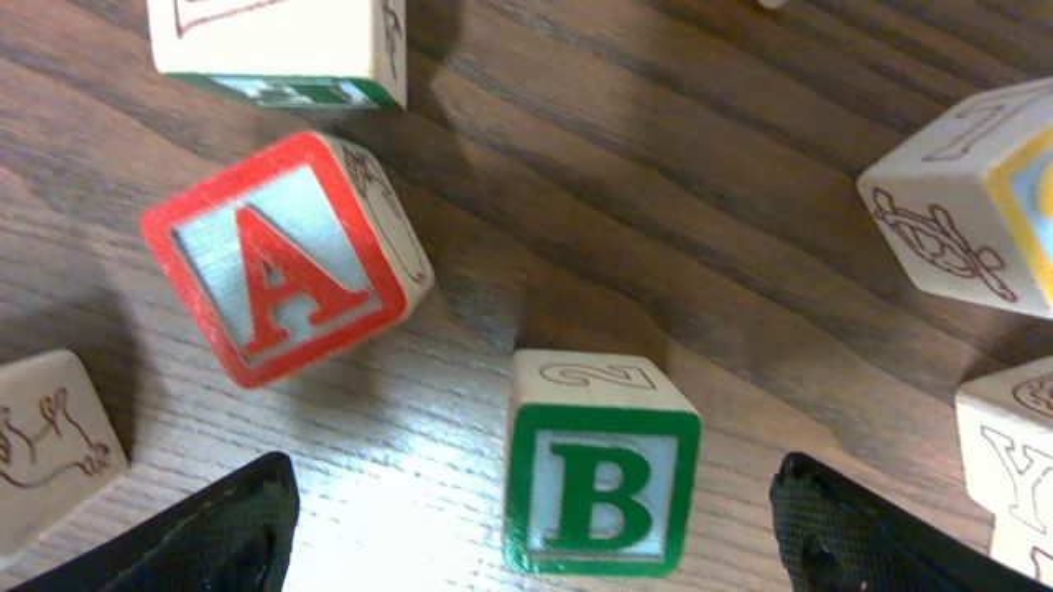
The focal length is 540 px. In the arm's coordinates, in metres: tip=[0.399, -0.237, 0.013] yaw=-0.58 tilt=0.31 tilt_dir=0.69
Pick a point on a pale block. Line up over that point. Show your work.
Pale block: pixel (1004, 402)
Where the gripper would land: (524, 485)
Offset right in the picture ≈ 0.101 m
Offset up in the picture ≈ 0.010 m
Picture right, in the arm's axes = (cos(yaw), sin(yaw)) = (cos(-0.58), sin(-0.58)) = (0.836, -0.548)
Picture up, in the arm's axes = (-sin(yaw), cos(yaw)) = (0.548, 0.836)
Move = offset right · picture right + offset up · picture up = 0.101 · (0.836, -0.548) + 0.010 · (0.548, 0.836) = (0.090, -0.047) m
Goal = tip + move = (0.399, -0.237) + (0.090, -0.047) = (0.489, -0.284) m
Distance to move = √(0.090² + (-0.047)²) = 0.102 m
Lined up already (within 0.02 m)? 0.102 ≥ 0.02, so no
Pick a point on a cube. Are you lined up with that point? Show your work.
Cube: pixel (956, 191)
Where the gripper would land: (524, 485)
Offset right in the picture ≈ 0.070 m
Offset up in the picture ≈ 0.052 m
Picture right, in the arm's axes = (cos(yaw), sin(yaw)) = (cos(-0.58), sin(-0.58)) = (0.836, -0.548)
Picture up, in the arm's axes = (-sin(yaw), cos(yaw)) = (0.548, 0.836)
Move = offset right · picture right + offset up · picture up = 0.070 · (0.836, -0.548) + 0.052 · (0.548, 0.836) = (0.087, 0.005) m
Goal = tip + move = (0.399, -0.237) + (0.087, 0.005) = (0.486, -0.232) m
Distance to move = √(0.087² + 0.005²) = 0.087 m
Lined up (within 0.02 m)? 0.087 ≥ 0.02, so no
